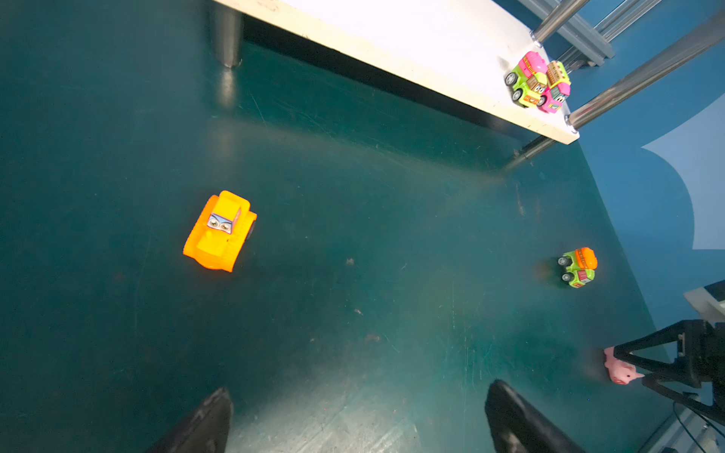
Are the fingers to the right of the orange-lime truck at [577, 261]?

no

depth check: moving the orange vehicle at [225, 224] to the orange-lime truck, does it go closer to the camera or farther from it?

farther

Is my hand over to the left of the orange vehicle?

no

